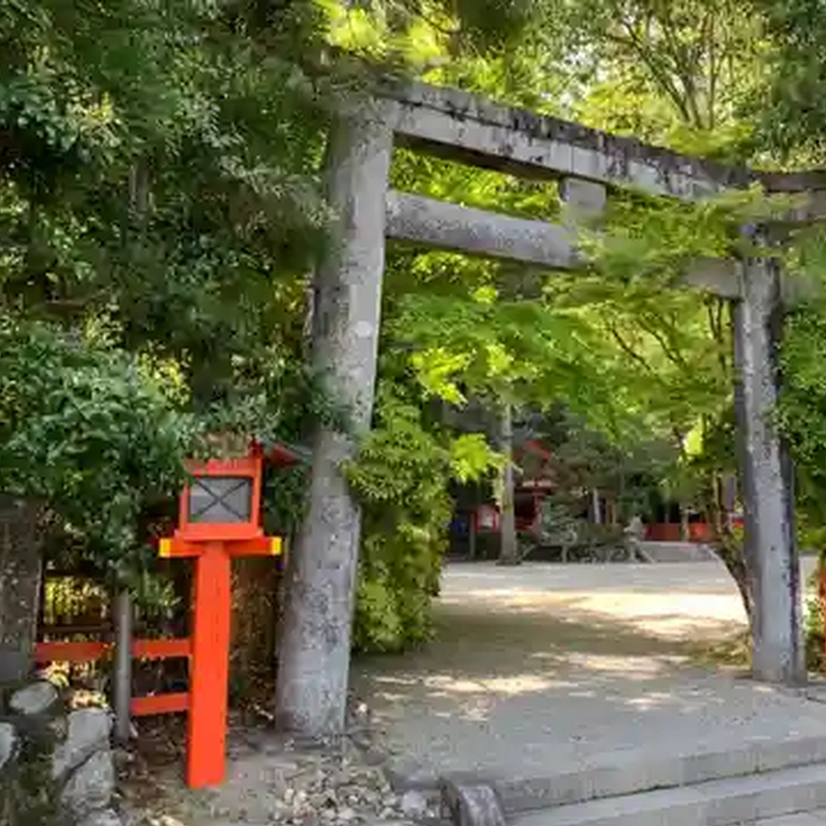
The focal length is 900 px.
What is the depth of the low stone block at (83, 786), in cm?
462.9
